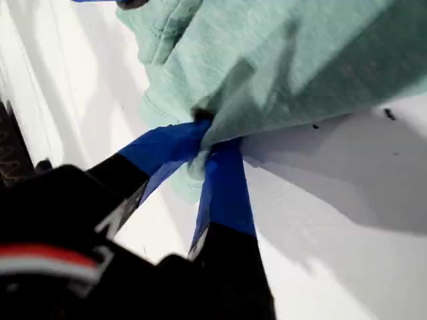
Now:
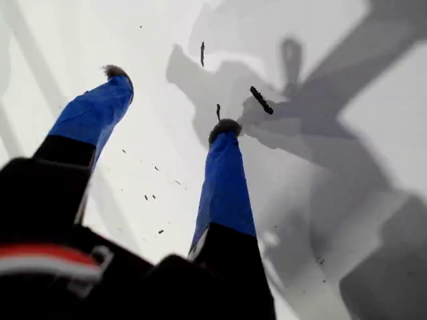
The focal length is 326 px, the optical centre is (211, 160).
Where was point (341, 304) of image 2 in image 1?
out of view
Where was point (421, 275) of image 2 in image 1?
out of view
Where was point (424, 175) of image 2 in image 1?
out of view
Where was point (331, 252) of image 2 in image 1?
out of view
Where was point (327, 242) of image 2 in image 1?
out of view
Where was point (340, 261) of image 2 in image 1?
out of view
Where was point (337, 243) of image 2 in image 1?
out of view
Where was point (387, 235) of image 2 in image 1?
out of view
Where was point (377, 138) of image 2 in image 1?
out of view
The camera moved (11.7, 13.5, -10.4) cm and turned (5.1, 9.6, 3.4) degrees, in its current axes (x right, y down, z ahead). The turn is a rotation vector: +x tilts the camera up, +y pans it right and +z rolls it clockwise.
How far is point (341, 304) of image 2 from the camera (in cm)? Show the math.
Match in image 1: out of view, so can't triangulate
Depth: about 16.7 cm
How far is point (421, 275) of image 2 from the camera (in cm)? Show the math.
Match in image 1: out of view, so can't triangulate
Depth: about 13.5 cm
